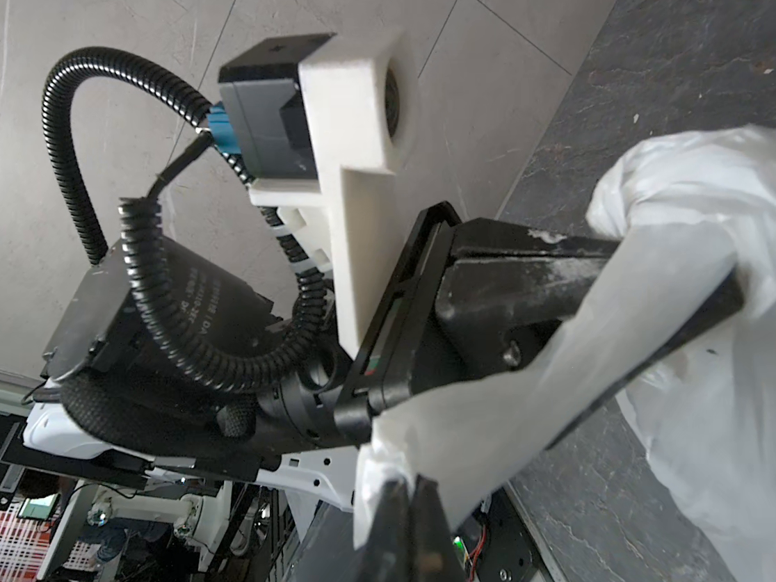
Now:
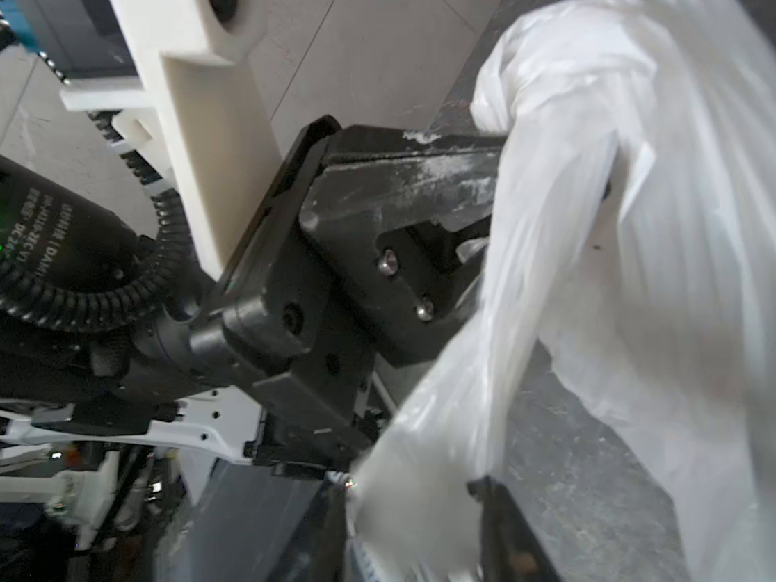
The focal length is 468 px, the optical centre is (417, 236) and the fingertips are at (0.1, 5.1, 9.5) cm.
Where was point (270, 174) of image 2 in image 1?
[395, 257]
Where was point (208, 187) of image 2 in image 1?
[357, 275]
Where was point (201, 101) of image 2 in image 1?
[359, 200]
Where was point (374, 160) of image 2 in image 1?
[503, 257]
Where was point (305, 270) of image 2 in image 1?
[438, 356]
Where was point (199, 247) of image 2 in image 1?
[342, 326]
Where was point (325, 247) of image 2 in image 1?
[456, 336]
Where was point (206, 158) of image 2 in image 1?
[358, 250]
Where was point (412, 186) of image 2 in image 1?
[544, 286]
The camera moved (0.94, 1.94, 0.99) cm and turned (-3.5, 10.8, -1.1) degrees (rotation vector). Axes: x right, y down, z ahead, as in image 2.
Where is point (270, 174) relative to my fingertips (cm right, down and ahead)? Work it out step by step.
Same point in image 1: (395, 257)
Lens distortion: small, but non-square pixels can throw off triangulation
Depth by eye ~ 15.7 cm
Right of the camera ~ -4.9 cm
Down from the camera ~ -1.9 cm
From the fingertips = (right, down, depth) - fingertips = (-4.9, -1.9, 15.7) - (0.1, 5.1, 9.5) = (-5.0, -7.0, 6.2) cm
Between the fingers? no
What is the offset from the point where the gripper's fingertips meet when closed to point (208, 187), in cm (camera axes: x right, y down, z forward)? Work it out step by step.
Same point in image 1: (357, 275)
Lens distortion: small, but non-square pixels can throw off triangulation
Depth by eye ~ 12.6 cm
Right of the camera = (x - centre x) * depth / focal length = (208 - 417) * 12.6 / 468 = -5.6 cm
Down from the camera = (y - centre y) * depth / focal length = (187 - 236) * 12.6 / 468 = -1.3 cm
From the fingertips = (right, down, depth) - fingertips = (-5.6, -1.3, 12.6) - (0.1, 5.1, 9.5) = (-5.7, -6.4, 3.1) cm
Between the fingers? no
